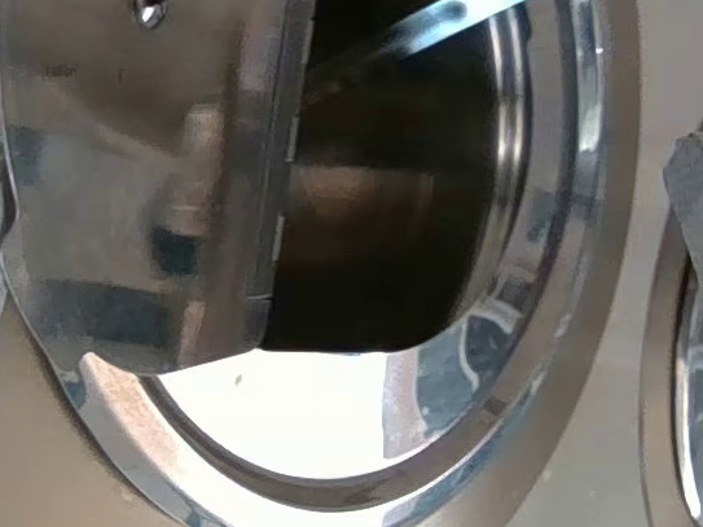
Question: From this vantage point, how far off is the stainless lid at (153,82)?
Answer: 17.6cm.

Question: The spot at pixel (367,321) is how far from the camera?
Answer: 25.1cm.

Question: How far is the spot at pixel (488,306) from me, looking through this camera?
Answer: 29.9cm.

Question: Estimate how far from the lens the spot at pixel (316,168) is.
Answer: 22.9cm.

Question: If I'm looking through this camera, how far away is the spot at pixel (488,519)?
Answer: 31.0cm.

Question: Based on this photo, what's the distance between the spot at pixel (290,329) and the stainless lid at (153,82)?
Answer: 8.0cm.

